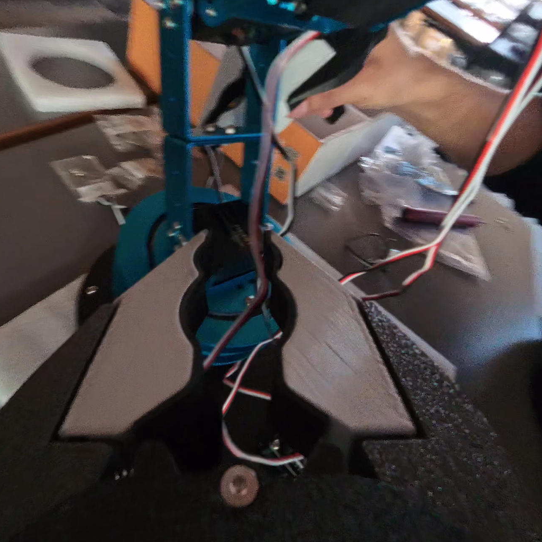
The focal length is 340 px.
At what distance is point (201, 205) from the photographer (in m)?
0.195

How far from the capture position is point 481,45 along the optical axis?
6.156 ft

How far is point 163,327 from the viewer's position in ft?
0.275

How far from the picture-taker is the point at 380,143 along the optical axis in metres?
0.596

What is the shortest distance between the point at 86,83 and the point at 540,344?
655 mm

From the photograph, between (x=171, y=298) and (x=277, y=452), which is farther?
(x=277, y=452)

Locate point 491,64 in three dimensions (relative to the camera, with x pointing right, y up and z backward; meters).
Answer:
(1.138, 1.086, -1.867)

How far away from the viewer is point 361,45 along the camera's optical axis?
207 millimetres

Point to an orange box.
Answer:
(322, 160)

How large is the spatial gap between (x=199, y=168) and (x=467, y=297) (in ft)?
1.232

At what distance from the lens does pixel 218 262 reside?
18.3 cm

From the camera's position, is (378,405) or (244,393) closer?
(378,405)

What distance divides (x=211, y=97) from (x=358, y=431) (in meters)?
0.222

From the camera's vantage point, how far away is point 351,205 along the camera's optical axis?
47.2cm

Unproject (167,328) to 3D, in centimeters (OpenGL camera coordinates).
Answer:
(-2.6, -1.4, -8.3)

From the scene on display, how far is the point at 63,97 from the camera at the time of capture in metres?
0.330

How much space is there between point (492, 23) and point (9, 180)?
3.907 meters

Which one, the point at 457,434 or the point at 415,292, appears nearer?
the point at 457,434
